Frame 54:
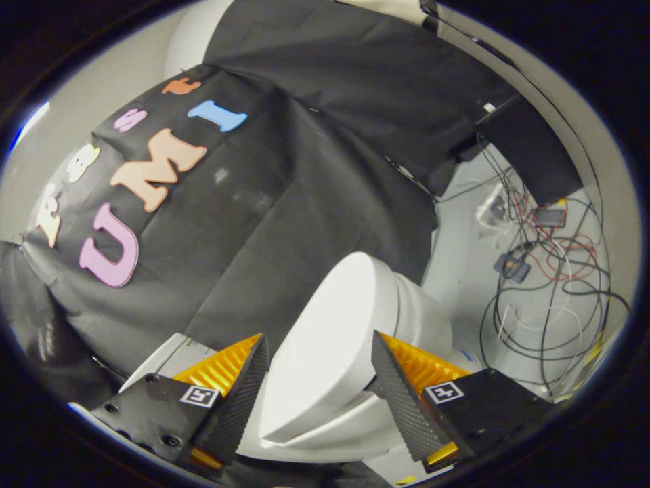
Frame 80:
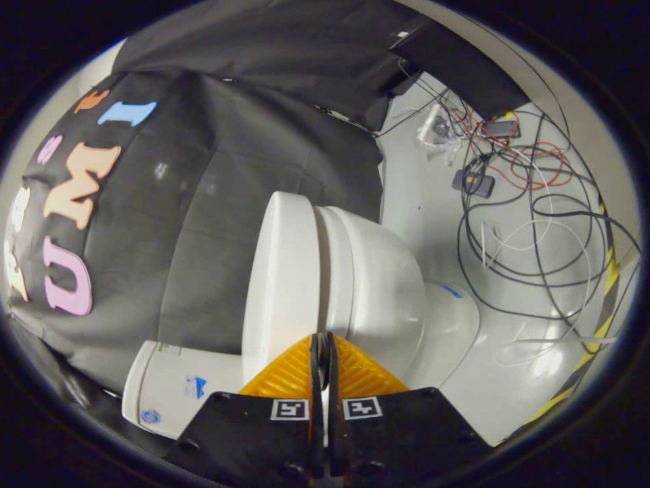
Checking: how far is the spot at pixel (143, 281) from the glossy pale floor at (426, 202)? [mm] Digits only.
882

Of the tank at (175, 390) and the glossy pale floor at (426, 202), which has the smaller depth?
tank

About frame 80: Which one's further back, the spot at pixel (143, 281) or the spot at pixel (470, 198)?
spot at pixel (143, 281)

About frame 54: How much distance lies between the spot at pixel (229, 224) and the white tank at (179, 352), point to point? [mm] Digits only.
483

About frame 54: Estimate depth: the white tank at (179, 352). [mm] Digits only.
365

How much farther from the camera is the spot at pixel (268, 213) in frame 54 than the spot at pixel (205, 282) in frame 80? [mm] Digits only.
159

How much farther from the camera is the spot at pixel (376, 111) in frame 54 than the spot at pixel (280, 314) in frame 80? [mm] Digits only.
725

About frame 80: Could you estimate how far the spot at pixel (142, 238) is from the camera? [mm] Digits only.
512

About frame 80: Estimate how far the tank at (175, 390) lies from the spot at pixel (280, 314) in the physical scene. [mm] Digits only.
371

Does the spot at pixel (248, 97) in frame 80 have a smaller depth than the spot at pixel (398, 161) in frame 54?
Yes.

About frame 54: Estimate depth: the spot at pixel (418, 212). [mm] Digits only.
943

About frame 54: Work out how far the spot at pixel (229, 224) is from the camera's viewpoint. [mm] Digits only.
694

